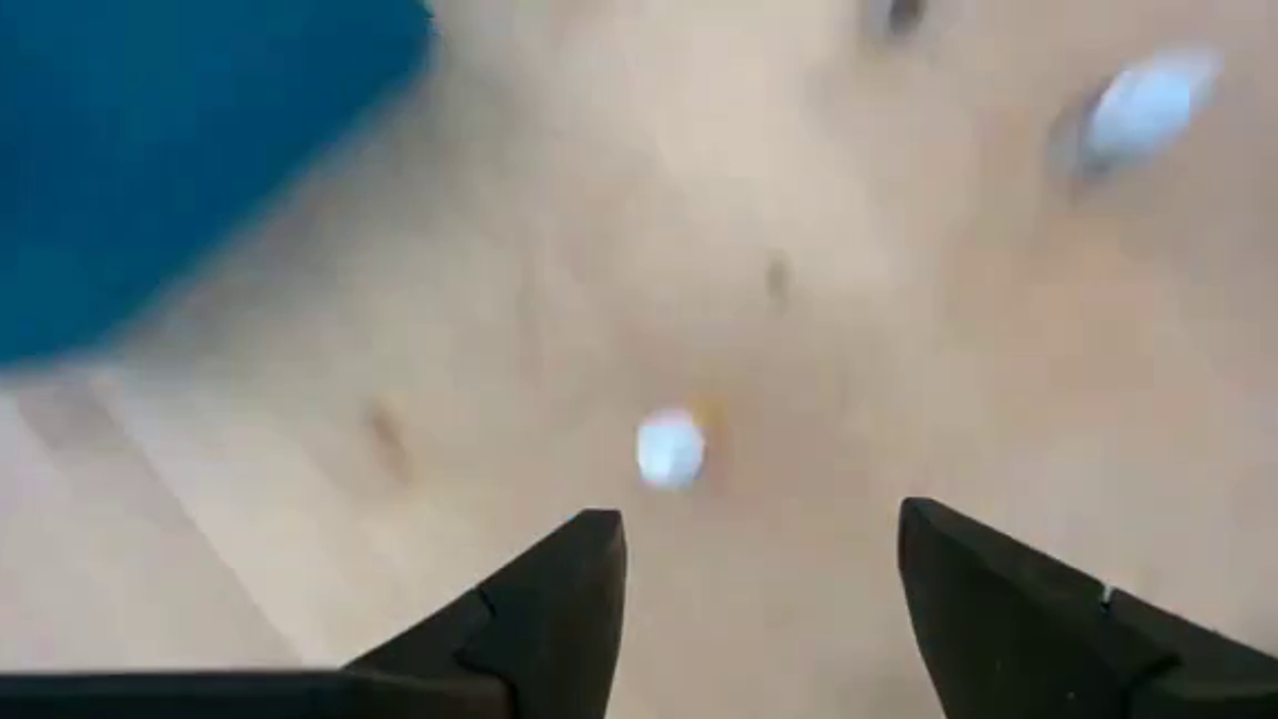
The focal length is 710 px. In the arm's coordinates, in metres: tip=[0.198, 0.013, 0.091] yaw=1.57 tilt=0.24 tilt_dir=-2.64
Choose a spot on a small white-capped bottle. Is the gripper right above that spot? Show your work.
Small white-capped bottle: at (673, 451)
Spot straight below the gripper: (776, 412)
Gap right in the image ~ -0.030 m
Gap up in the image ~ -0.011 m
Image right, in the arm's axes = (cos(yaw), sin(yaw)) = (cos(1.57), sin(1.57)) = (0.001, 1.000)
Image up, in the arm's axes = (-sin(yaw), cos(yaw)) = (-1.000, 0.001)
Move = gap right * image right + gap up * image up = -0.030 * (0.001, 1.000) + (-0.011) * (-1.000, 0.001) = (0.011, -0.030) m
Target = tip + move = (0.198, 0.013) + (0.011, -0.030) = (0.209, -0.017) m
Distance to move = sqrt(0.011**2 + (-0.030)**2) = 0.032 m
Lined up (within 0.02 m)? 0.032 >= 0.02, so no
